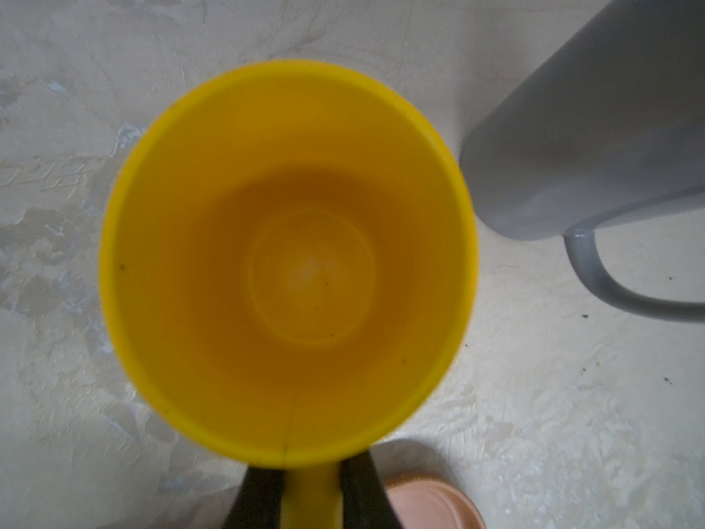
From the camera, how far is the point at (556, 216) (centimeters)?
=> It's about 14.8 cm away.
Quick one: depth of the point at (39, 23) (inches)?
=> 5.6 in from the camera.
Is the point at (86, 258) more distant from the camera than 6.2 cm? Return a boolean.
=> true
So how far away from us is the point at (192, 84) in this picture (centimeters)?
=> Roughly 15.7 cm from the viewpoint.
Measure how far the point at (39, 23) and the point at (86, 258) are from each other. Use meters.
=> That's roughly 0.126 m.
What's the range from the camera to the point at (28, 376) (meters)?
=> It's roughly 0.130 m from the lens.
